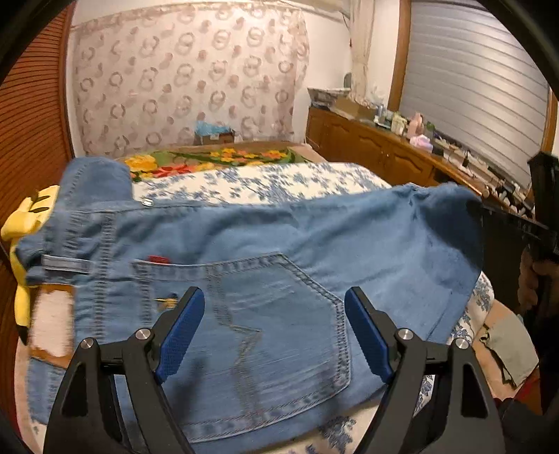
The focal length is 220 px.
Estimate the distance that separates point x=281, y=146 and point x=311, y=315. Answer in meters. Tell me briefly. I'd say 1.45 metres.
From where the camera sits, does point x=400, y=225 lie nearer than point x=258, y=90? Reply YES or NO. YES.
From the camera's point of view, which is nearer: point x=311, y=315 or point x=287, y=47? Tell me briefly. That's point x=311, y=315.
